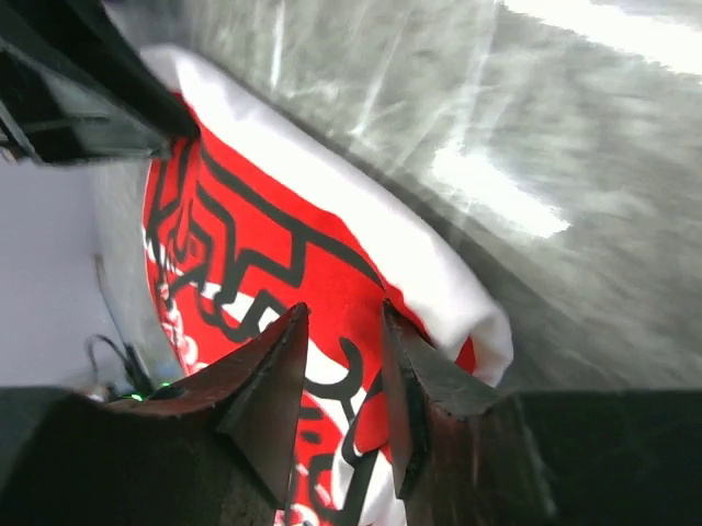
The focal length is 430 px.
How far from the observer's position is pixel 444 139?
0.12 meters

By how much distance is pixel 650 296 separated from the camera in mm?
91

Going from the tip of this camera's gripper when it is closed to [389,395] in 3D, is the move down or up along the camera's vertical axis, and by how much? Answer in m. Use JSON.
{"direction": "down", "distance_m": 0.019}

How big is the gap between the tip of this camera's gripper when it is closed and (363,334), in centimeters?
1.1

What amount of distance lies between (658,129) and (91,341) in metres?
1.02

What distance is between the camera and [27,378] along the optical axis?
0.84m

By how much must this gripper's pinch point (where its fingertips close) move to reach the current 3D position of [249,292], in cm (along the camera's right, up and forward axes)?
(-4.4, 0.4, 4.4)

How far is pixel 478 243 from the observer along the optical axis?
12.2 centimetres

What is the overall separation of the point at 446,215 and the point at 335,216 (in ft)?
0.13

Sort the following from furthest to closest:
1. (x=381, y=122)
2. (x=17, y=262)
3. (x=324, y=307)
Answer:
(x=17, y=262)
(x=324, y=307)
(x=381, y=122)

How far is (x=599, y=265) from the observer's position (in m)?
0.10

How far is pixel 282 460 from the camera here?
10.8cm

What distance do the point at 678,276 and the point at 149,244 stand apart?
0.28 metres

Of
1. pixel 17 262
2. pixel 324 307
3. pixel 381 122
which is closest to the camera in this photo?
pixel 381 122

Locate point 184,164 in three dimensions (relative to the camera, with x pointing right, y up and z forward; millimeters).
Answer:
(-95, 52, 233)

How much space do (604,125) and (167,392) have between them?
10.2cm

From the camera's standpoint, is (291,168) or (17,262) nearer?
(291,168)

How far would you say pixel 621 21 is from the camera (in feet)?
0.28

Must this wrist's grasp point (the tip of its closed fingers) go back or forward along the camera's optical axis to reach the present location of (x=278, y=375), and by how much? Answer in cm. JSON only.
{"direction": "back", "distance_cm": 4.8}

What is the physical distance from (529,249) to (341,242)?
63 millimetres

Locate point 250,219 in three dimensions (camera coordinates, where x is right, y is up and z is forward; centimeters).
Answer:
(-4.6, 1.7, 18.2)

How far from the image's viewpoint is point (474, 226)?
0.399 feet

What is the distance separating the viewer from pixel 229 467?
0.07 meters

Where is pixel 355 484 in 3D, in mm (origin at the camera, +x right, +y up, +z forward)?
(-1, -85, 163)

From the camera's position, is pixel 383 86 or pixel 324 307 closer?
pixel 383 86

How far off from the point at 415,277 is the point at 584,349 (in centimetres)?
4.6
